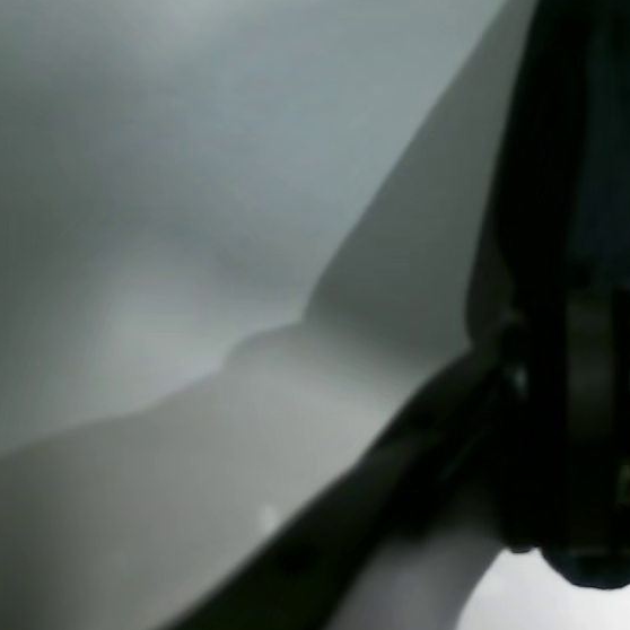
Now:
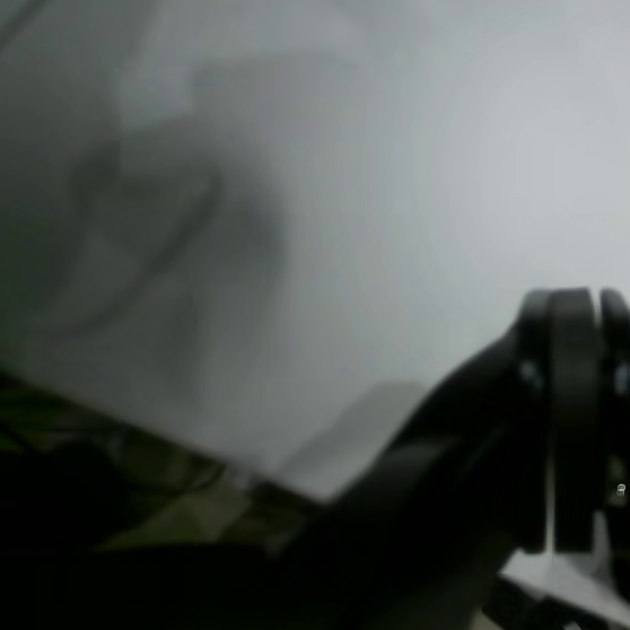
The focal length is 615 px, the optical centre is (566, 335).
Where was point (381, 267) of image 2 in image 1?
out of view
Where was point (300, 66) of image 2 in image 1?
out of view
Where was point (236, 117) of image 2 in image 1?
out of view
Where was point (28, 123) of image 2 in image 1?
out of view
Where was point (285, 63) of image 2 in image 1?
out of view
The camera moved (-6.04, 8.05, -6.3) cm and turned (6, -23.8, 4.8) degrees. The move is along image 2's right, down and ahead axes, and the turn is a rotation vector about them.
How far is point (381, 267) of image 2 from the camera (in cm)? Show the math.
Match in image 1: out of view, so can't triangulate
Depth ≈ 22.4 cm
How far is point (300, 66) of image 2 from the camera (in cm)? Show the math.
Match in image 1: out of view, so can't triangulate
Depth ≈ 22.5 cm
